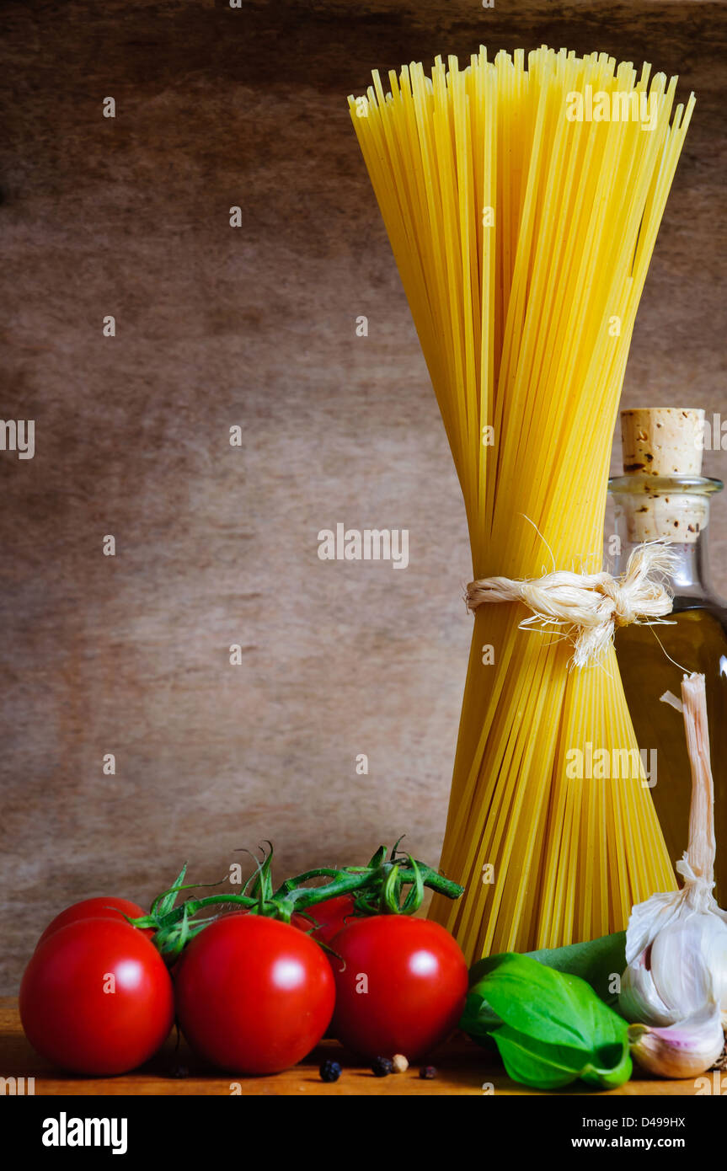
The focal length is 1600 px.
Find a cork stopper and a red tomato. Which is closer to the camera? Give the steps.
Cork stopper: pixel (664, 460), depth ≈ 48.7 cm
Red tomato: pixel (253, 994), depth ≈ 40.2 cm
Comparison: 40.2 < 48.7
Answer: red tomato
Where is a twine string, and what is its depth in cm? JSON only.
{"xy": [589, 600], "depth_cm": 45.1}
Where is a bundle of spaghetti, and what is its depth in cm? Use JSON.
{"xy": [531, 447], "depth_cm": 46.6}
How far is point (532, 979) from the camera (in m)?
0.41
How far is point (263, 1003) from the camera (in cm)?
40.2
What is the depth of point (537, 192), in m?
0.46
